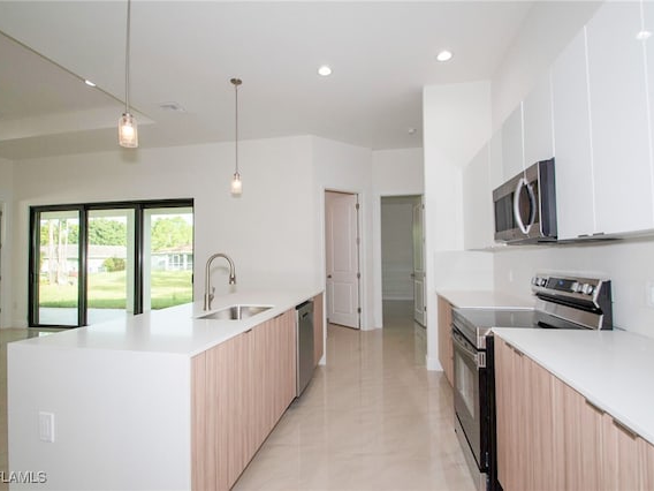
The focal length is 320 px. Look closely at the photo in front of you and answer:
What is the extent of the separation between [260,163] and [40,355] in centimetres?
401

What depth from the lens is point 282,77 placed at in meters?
3.32

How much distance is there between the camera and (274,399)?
2.33 m

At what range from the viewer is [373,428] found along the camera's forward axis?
245 centimetres

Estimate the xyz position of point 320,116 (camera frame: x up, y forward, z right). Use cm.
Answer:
(170, 427, -8)

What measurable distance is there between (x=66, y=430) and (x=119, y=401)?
30 cm

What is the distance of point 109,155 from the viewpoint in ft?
18.8

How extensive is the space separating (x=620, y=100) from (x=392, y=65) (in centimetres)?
240

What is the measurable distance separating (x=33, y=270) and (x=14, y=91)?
11.7 feet

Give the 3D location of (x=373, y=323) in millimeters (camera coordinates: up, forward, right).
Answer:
(-1359, 5629, 825)

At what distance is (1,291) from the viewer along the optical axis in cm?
603

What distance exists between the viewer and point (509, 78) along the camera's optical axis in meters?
2.84

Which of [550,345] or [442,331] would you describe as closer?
[550,345]

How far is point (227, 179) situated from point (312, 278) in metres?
2.13

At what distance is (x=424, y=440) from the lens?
2266 millimetres

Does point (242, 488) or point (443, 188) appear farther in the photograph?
point (443, 188)

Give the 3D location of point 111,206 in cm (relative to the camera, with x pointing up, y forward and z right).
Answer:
(68, 579, -379)

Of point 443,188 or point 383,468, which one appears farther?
point 443,188

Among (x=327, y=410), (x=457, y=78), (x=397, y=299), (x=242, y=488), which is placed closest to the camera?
(x=242, y=488)

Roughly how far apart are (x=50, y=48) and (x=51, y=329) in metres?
5.15

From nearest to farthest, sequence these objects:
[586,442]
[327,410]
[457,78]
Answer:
[586,442], [327,410], [457,78]

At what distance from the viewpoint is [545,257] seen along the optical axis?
7.52ft

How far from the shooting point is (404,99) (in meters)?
3.80
